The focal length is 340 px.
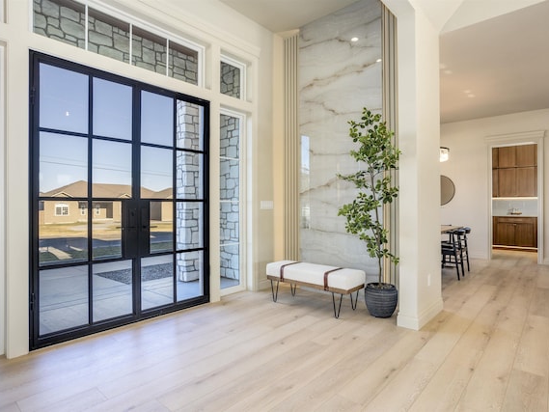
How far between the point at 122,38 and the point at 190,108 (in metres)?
0.92

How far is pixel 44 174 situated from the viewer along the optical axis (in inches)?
107

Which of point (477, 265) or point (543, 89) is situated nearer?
point (543, 89)

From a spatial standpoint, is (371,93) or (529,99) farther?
(529,99)

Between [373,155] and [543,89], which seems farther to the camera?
[543,89]

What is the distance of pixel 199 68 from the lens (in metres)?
3.86

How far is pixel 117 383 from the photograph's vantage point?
2.15 metres

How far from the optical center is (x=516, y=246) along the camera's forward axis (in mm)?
8631

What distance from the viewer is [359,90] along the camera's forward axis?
404 cm

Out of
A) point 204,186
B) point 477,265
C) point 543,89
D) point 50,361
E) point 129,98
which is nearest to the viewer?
point 50,361

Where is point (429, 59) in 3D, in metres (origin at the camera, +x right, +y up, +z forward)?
(1.60, 1.51, 3.46)

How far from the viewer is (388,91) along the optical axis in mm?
3781

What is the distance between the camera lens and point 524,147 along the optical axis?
8568 millimetres

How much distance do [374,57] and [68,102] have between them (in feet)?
10.5

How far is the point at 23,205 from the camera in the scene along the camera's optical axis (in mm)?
2565

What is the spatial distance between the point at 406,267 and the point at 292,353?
1.38 meters

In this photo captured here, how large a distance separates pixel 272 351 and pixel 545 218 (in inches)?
264

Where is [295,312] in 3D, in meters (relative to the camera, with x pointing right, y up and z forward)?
(0.23, -1.13, 3.60)

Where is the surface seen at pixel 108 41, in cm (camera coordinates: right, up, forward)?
(-151, 150, 308)

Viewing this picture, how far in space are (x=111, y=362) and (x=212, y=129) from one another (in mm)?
2535

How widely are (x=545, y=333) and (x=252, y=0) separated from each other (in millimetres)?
4533

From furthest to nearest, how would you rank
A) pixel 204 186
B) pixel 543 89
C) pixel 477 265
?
pixel 477 265 → pixel 543 89 → pixel 204 186

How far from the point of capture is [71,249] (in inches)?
113
